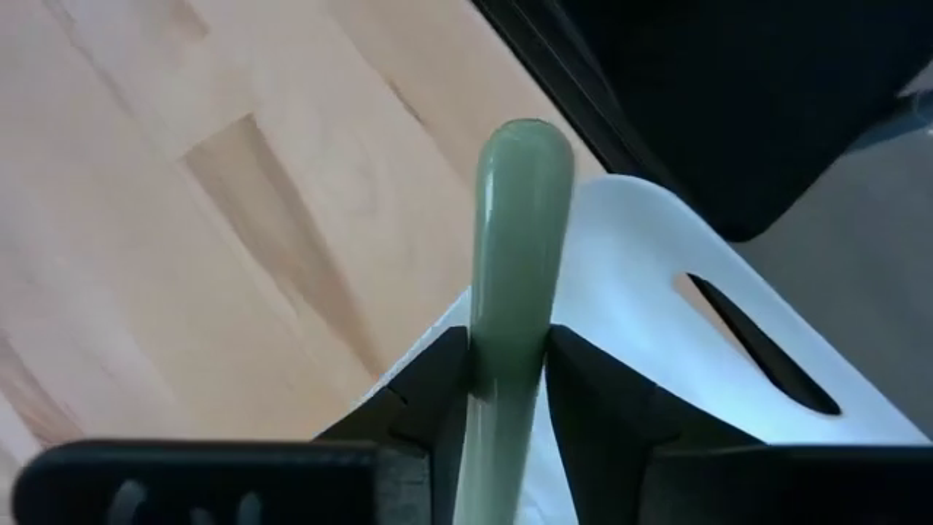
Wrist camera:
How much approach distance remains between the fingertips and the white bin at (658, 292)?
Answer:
7.3 centimeters
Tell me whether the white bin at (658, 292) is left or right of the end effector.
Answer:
Right
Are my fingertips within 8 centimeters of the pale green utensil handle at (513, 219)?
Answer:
Yes
